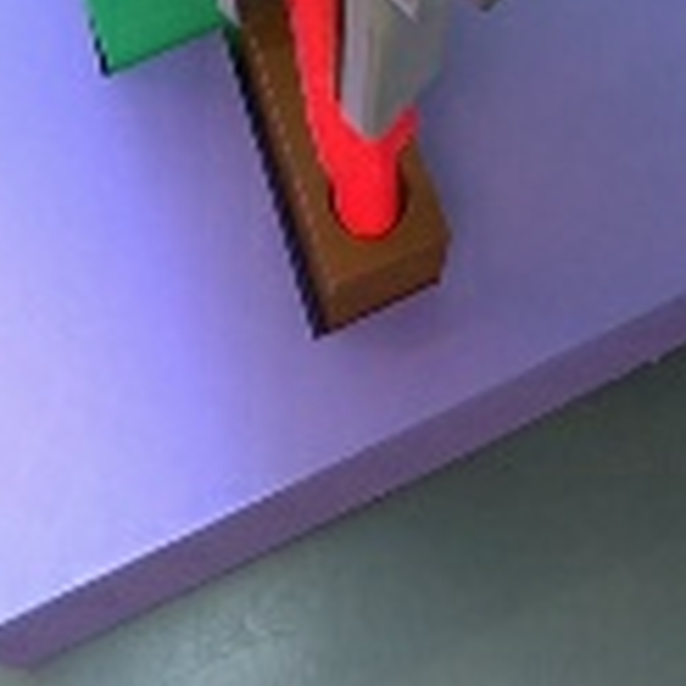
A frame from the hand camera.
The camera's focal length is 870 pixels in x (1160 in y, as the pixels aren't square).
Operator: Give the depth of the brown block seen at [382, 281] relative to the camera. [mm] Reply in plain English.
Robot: From where the picture was taken, the brown block seen at [382, 281] is about 203 millimeters away.
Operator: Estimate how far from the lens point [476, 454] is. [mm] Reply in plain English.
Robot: Measured from the camera, point [476, 454] is 262 millimeters away.
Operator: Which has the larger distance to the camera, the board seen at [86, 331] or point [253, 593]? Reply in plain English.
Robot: When the board seen at [86, 331] and point [253, 593] are compared by camera distance, the farther is point [253, 593].
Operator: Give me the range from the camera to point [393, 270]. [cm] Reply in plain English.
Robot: Point [393, 270] is at a depth of 20.2 centimeters.
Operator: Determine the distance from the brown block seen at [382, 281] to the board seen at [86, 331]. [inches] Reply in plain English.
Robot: In the real scene, the brown block seen at [382, 281] and the board seen at [86, 331] are separated by 2.9 inches, point to point.
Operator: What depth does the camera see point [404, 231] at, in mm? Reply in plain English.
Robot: From the lens, point [404, 231] is about 200 millimeters away.
